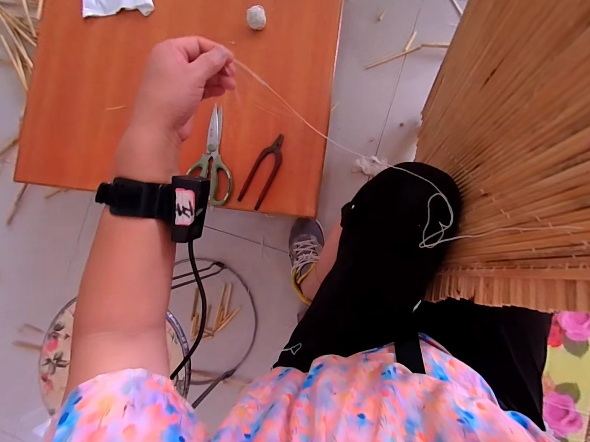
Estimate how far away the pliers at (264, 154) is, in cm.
54.7
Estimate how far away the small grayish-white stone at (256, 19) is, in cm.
55.7
